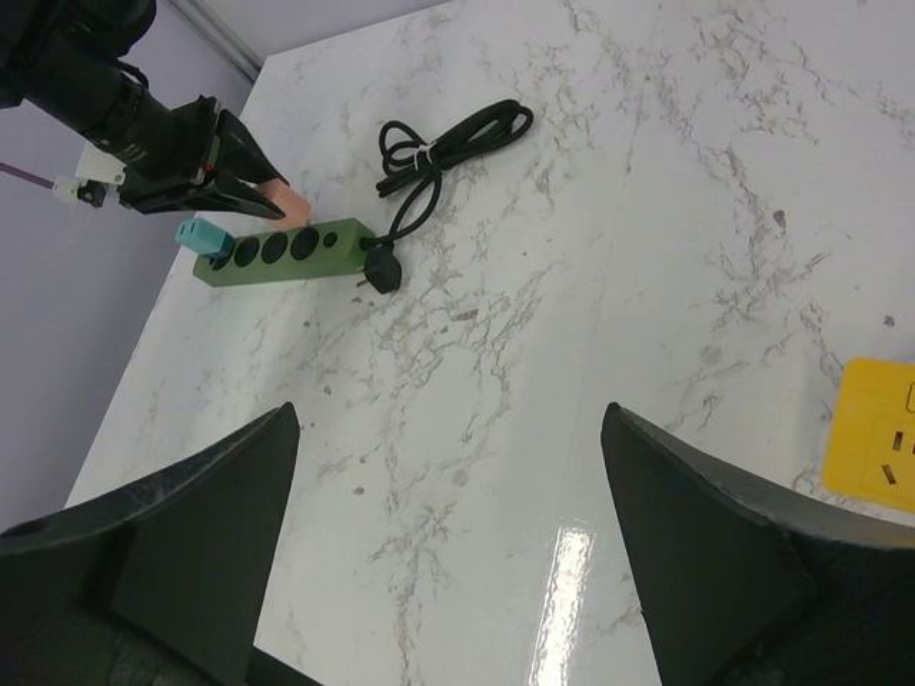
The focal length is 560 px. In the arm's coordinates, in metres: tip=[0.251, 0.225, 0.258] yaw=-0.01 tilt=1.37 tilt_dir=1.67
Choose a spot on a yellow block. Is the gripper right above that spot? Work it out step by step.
Yellow block: pixel (875, 450)
Spot straight below the gripper: (646, 538)
Offset right in the picture ≈ 0.114 m
Offset up in the picture ≈ 0.014 m
Picture right, in the arm's axes = (cos(yaw), sin(yaw)) = (cos(-0.01), sin(-0.01)) = (1.000, -0.010)
Picture up, in the arm's axes = (-sin(yaw), cos(yaw)) = (0.010, 1.000)
Move = offset right × picture right + offset up × picture up = 0.114 × (1.000, -0.010) + 0.014 × (0.010, 1.000) = (0.114, 0.013) m
New position = tip + move = (0.251, 0.225) + (0.114, 0.013) = (0.365, 0.238) m
Distance to move = √(0.114² + 0.013²) = 0.115 m
Lined up (within 0.02 m)? 0.115 ≥ 0.02, so no
